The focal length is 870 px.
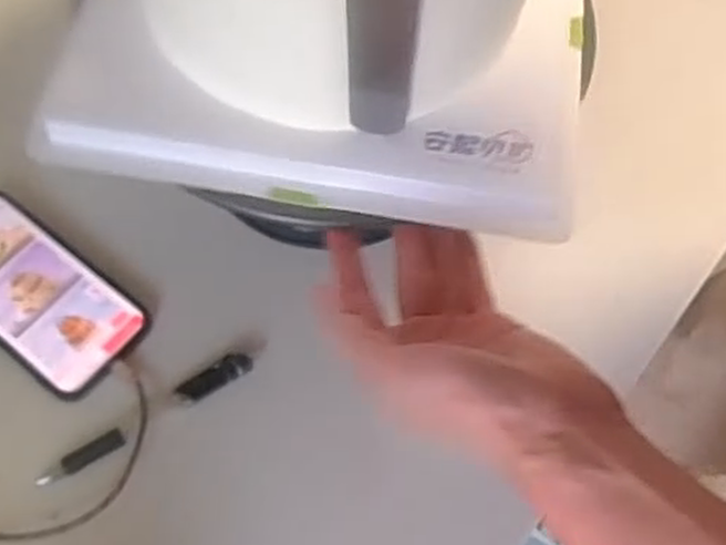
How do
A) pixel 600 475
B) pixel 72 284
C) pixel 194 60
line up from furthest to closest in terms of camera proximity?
pixel 72 284
pixel 194 60
pixel 600 475

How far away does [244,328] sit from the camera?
54.2 cm

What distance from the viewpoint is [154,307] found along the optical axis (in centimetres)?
53.8

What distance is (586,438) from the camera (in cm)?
33.2

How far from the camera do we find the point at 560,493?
1.047 feet

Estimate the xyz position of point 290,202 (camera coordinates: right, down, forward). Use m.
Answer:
(-0.036, -0.035, 0.436)

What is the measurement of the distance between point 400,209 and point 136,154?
0.14 m

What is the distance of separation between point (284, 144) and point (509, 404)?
6.85 inches

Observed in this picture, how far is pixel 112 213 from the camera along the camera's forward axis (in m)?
0.55

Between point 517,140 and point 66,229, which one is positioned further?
point 66,229

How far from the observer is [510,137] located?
1.433 ft

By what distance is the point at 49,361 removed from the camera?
50.6 centimetres

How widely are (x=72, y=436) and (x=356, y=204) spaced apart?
0.22 m

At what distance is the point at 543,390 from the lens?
1.145 ft

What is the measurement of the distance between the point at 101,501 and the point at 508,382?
25.9 centimetres

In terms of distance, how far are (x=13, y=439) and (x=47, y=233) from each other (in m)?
0.13

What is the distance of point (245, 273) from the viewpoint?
558mm

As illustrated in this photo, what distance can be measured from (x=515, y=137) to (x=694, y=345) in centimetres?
27.0

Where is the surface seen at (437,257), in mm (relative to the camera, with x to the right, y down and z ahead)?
(37, -7, 432)

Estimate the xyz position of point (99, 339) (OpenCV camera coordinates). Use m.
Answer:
(-0.159, 0.040, 0.517)

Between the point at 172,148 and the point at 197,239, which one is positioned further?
the point at 197,239

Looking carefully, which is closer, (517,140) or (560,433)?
(560,433)

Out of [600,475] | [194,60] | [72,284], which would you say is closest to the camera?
[600,475]
